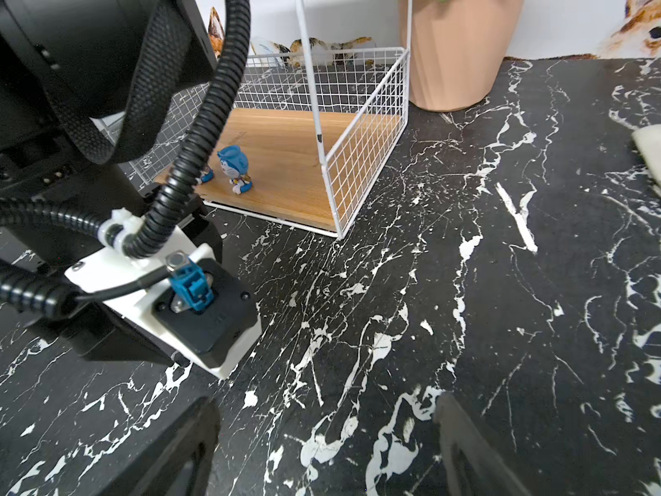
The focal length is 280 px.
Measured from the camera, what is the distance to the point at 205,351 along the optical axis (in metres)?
0.103

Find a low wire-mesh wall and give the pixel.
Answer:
(364, 142)

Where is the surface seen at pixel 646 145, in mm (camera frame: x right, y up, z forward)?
(287, 86, 255)

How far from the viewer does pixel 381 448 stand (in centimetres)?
16.3

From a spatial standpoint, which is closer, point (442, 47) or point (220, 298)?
point (220, 298)

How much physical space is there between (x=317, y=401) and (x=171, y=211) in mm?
149

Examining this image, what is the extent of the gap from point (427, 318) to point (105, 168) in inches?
8.18

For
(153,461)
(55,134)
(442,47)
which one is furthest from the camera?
(442,47)

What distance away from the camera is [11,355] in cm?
26.1

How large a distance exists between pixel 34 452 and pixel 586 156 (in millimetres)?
521

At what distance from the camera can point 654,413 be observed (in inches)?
5.92

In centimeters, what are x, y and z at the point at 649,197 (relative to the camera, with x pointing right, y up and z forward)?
(26.3, 3.9, 23.1)

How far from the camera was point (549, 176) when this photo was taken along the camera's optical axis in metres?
0.264

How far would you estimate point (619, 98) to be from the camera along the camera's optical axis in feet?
1.027

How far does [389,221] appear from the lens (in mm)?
270

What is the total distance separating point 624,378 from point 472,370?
0.081 m

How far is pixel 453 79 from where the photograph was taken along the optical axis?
321 millimetres

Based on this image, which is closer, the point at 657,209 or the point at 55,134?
the point at 55,134
